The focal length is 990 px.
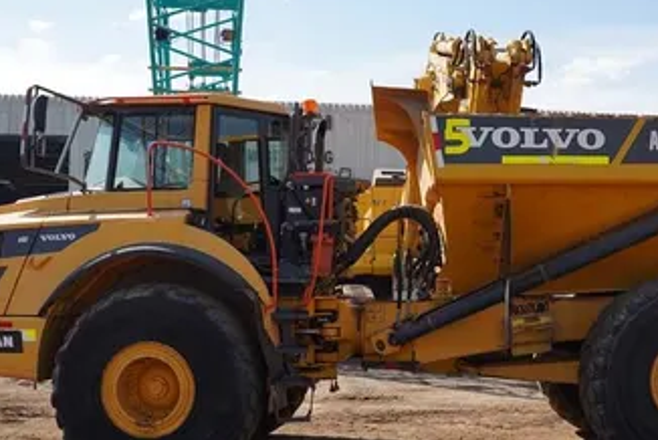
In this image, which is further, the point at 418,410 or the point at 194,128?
the point at 418,410

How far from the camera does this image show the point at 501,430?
9.37 m

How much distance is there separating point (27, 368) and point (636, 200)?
4562mm

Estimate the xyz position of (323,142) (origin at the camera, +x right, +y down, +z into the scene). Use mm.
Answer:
(-35, -644, 8307)

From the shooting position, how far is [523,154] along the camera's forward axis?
7.05 metres

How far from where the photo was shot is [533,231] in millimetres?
7431

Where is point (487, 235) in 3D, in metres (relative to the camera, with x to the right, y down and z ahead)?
(1.21, 0.12, 7.53)

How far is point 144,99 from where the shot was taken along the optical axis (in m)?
7.63

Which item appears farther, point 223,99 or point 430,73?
point 430,73

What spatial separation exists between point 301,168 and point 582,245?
2301 mm

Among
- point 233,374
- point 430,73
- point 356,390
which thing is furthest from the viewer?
point 356,390

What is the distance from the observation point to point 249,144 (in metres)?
7.69

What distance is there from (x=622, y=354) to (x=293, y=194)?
2.73 meters

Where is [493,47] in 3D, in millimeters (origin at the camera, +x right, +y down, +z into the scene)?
(1430, -1505, 8556)

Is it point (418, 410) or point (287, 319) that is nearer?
point (287, 319)

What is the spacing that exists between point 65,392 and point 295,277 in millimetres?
1744

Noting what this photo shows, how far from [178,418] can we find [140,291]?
914 millimetres

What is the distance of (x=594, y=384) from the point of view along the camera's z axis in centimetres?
681

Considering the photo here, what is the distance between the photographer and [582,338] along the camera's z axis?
7406 millimetres

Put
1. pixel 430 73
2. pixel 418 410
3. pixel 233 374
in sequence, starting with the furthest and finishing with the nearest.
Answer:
pixel 418 410
pixel 430 73
pixel 233 374

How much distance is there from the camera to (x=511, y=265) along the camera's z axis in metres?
7.61

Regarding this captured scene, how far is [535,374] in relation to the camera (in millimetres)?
7352

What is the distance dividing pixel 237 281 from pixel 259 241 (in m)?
0.81
